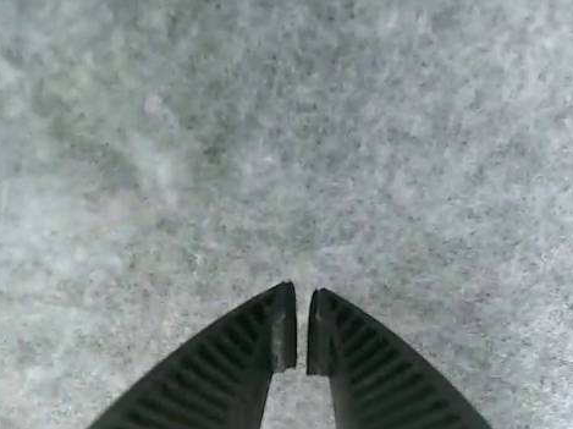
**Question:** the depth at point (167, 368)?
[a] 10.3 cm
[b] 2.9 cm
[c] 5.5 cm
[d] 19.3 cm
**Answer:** [a] 10.3 cm

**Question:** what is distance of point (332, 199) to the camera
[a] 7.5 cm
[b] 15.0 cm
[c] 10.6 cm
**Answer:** [b] 15.0 cm

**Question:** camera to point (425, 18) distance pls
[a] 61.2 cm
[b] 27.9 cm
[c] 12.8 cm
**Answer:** [c] 12.8 cm

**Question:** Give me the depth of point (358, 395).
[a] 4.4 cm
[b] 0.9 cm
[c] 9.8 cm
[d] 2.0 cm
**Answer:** [c] 9.8 cm

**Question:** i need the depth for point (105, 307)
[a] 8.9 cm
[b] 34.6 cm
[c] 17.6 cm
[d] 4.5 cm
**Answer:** [c] 17.6 cm

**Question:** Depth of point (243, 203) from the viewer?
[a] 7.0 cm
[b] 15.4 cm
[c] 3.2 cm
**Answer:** [b] 15.4 cm

